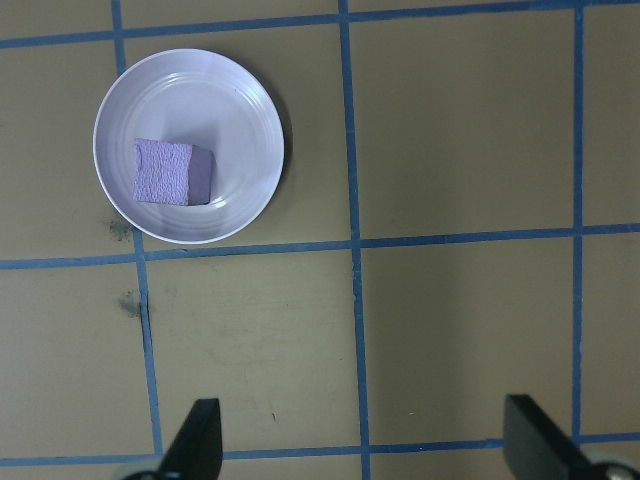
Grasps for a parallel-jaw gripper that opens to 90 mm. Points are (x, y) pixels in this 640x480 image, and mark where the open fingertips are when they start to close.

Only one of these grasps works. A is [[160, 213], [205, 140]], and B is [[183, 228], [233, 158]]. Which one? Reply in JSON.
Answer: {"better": "A", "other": "slips"}

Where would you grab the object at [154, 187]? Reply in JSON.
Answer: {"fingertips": [[169, 208], [176, 138]]}

